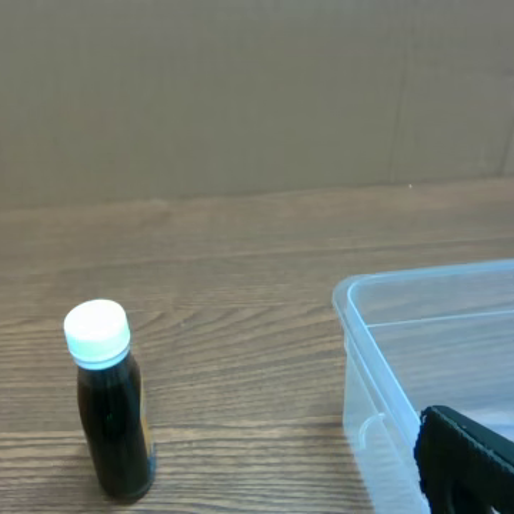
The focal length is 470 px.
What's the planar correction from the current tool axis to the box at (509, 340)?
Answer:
19.2cm to the right and 9.6cm down
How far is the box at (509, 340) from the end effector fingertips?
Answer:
26.7cm
